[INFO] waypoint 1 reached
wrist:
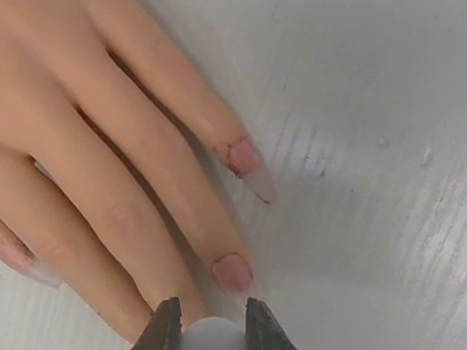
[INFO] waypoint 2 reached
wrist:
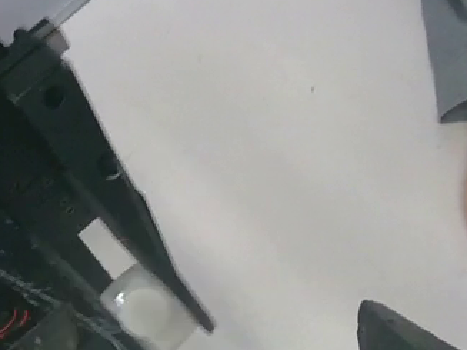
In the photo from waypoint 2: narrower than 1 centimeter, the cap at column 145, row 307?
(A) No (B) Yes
(A) No
